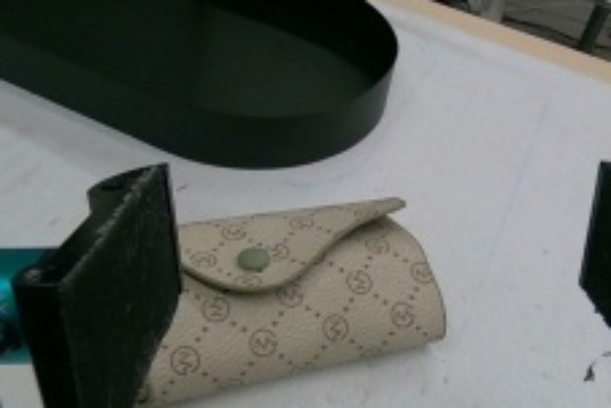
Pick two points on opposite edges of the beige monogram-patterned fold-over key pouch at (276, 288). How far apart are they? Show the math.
Physical size ≈ 5.7 cm
Opposite edges: (259, 213), (296, 371)
Size in pixels = sqrt((296 - 259)^2 + (371 - 213)^2) = 162 px
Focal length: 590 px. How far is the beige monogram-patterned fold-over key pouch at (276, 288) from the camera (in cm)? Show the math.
Depth = focal length * physical size / size in pixels = 590 * 5.7 / 162 = 20.8 cm
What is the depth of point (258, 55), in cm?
33.8
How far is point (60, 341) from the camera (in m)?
0.069
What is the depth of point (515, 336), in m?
0.224
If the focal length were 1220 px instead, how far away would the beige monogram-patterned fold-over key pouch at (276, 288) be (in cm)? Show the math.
Depth = focal length * physical size / size in pixels = 1220 * 5.7 / 162 = 42.9 cm
